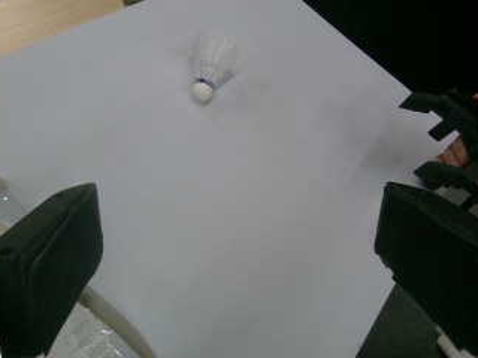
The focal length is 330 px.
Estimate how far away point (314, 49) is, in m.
0.519
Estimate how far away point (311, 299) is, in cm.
34.1
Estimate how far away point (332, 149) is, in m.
0.440
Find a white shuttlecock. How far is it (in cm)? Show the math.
Location: (215, 49)
Opposite edges: (192, 84), (224, 36)
Apparent span = √((224 - 192)² + (84 - 36)²) = 58 px
Physical span ≈ 7.2 cm
Distance from the camera = focal length × physical span / apparent span = 330 × 7.2 / 58 = 41.0 cm
